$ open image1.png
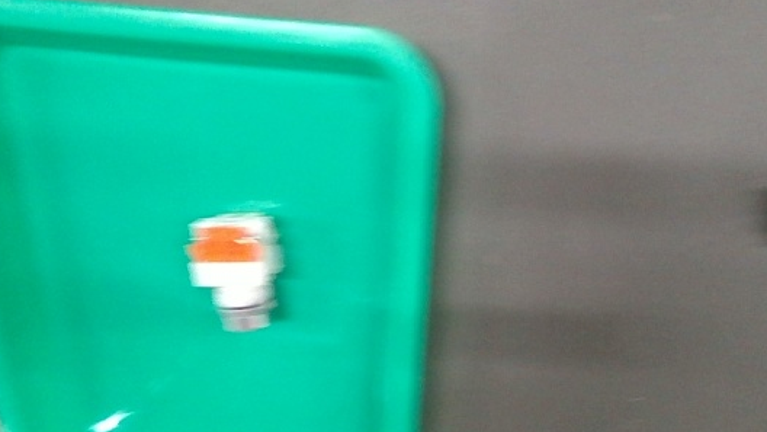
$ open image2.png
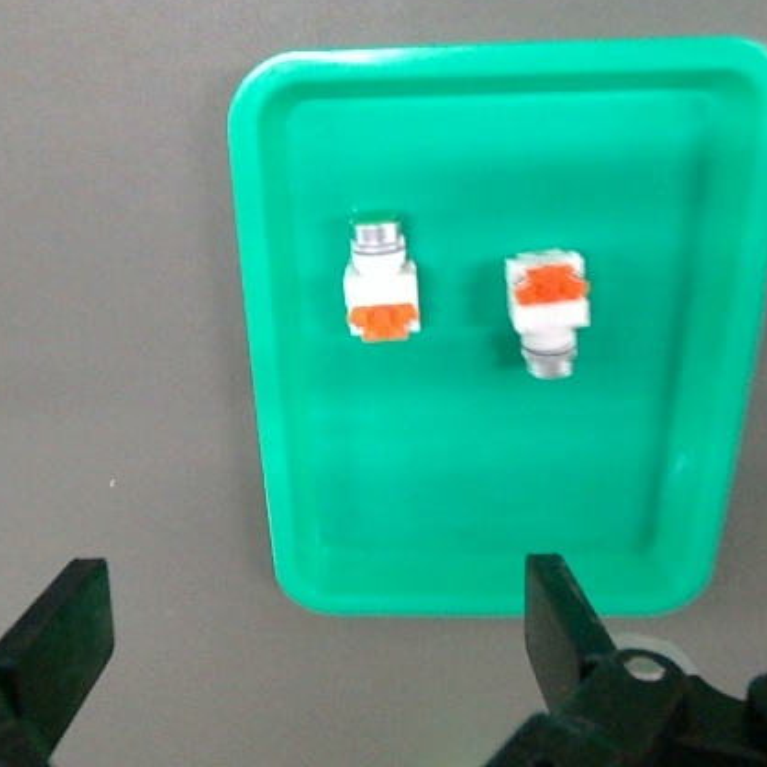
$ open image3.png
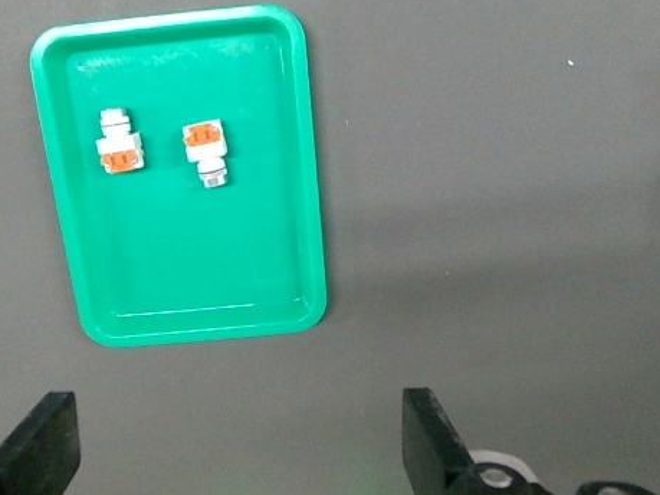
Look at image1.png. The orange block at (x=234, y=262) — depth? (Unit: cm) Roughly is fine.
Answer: About 30 cm.
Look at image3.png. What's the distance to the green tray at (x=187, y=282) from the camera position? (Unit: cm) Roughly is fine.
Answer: Estimated at 61 cm.
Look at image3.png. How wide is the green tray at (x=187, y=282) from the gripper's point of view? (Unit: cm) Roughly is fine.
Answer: Just about 27 cm.
